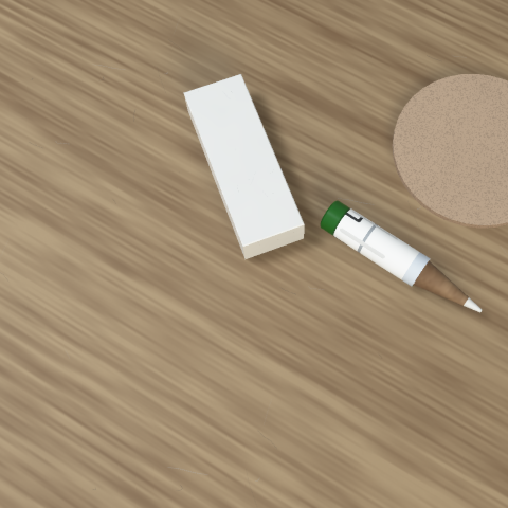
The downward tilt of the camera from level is 70°.
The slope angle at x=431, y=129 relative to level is 0°.
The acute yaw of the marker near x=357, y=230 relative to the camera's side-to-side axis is 36°.
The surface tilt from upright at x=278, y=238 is 1°.
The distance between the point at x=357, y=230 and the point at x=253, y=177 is 6.4 cm.
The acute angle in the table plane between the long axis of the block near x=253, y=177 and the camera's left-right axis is 70°.
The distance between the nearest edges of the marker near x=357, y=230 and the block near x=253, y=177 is 1.0 cm.
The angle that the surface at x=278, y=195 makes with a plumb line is 90°.
